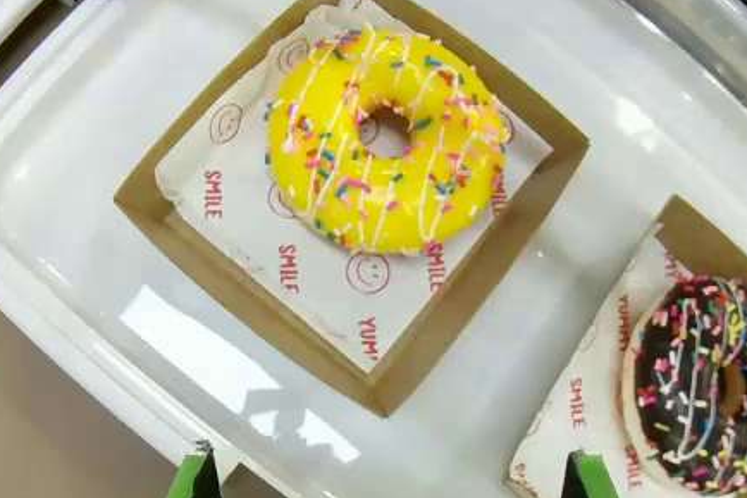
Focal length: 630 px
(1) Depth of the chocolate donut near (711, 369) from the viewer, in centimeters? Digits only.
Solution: 22.4
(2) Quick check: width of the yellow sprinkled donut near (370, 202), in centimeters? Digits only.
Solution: 9.0
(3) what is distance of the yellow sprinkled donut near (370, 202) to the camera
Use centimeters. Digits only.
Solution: 22.4
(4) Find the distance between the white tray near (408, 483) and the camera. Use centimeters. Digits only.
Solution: 23.8
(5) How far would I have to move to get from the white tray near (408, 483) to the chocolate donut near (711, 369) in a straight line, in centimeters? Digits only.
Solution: 13.1
